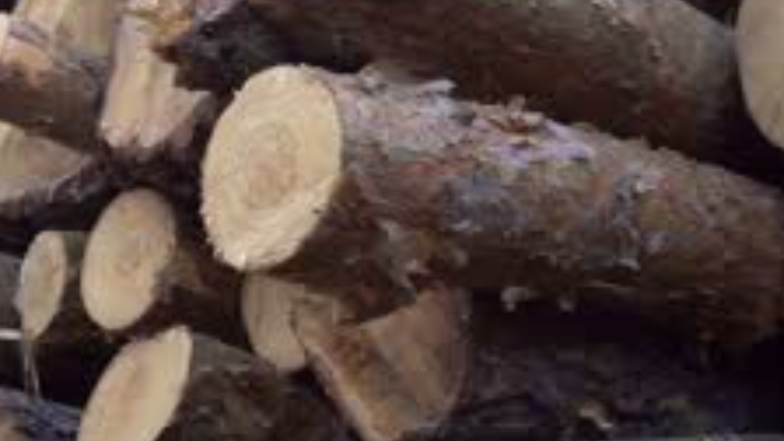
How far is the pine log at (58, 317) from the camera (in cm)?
349.2
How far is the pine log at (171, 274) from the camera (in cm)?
316.6
